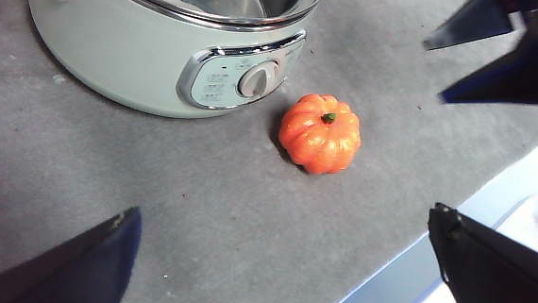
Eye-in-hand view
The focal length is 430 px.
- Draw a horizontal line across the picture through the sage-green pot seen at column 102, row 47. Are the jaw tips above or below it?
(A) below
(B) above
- A
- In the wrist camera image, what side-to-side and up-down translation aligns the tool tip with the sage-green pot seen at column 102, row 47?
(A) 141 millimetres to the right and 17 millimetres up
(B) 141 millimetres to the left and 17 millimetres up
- B
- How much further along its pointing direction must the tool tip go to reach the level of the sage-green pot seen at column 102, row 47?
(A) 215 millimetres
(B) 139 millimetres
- A
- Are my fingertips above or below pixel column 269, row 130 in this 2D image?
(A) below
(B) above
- A
